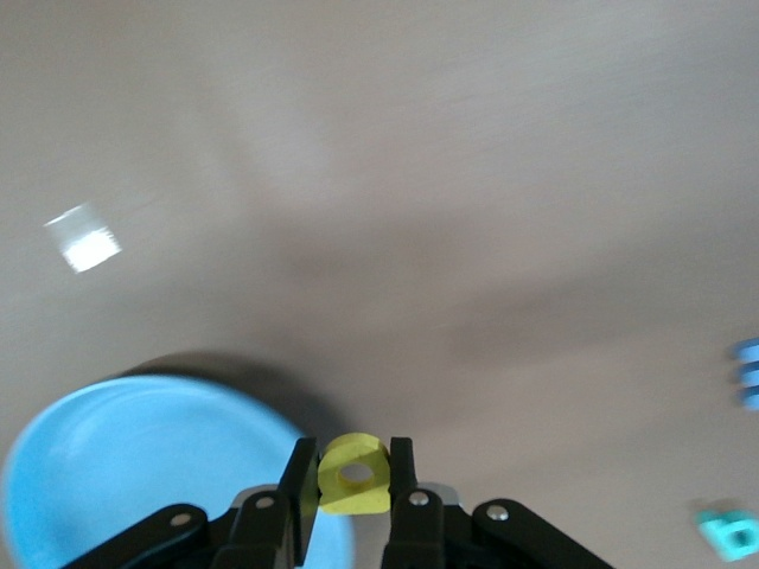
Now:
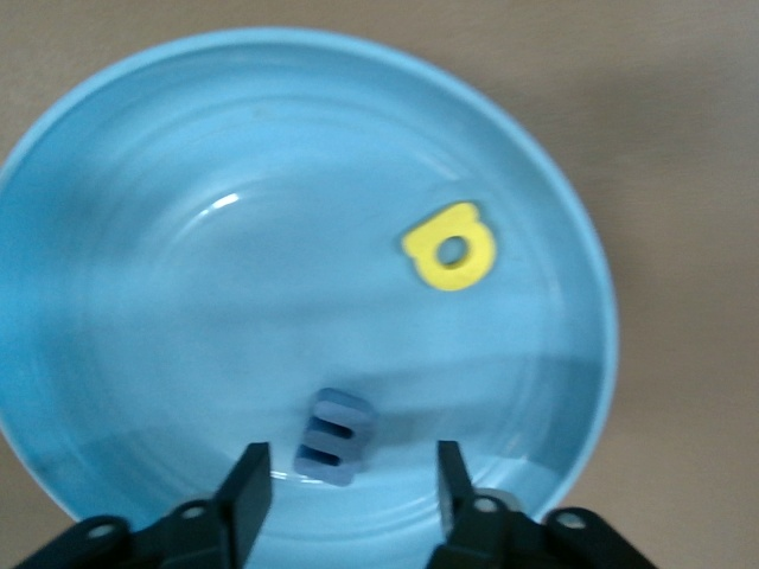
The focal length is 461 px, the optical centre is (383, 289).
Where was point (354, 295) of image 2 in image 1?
[207, 476]
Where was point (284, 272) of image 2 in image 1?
[167, 469]
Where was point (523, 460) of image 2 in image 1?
[327, 559]
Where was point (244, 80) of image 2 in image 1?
[117, 390]
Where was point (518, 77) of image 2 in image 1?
[258, 355]
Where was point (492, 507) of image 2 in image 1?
on the gripper
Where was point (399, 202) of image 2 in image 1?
[214, 426]
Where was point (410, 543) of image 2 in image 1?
out of view
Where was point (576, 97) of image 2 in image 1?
[291, 359]
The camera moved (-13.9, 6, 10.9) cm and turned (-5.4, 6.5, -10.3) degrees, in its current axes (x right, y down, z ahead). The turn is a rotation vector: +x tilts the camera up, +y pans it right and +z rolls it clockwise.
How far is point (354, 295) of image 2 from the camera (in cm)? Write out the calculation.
In image 1: (207, 476)
Lens distortion: small
Corrected for the turn = (207, 476) rotated by (5.4, -6.5, 10.3) degrees = (123, 397)
Disparity in x = 123 − 354 = -231 px
Pixels from centre = 123 − 383 = -260 px
Depth = (focal length × move right − pixels from centre × move ahead) ÷ disparity = (461 × (-13.9) − (-260) × 10.9) ÷ (-231) = (-6407.9 − (-2834)) ÷ (-231) = -3573.9 ÷ (-231) = 15.5 cm
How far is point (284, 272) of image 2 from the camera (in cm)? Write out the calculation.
In image 1: (167, 469)
Lens distortion: small
Corrected for the turn = (167, 469) rotated by (5.4, -6.5, 10.3) degrees = (80, 384)
Disparity in x = 80 − 284 = -204 px
Pixels from centre = 80 − 383 = -303 px
Depth = (focal length × move right − pixels from centre × move ahead) ÷ disparity = (461 × (-13.9) − (-303) × 10.9) ÷ (-204) = (-6407.9 − (-3302.7)) ÷ (-204) = -3105.2 ÷ (-204) = 15.2 cm
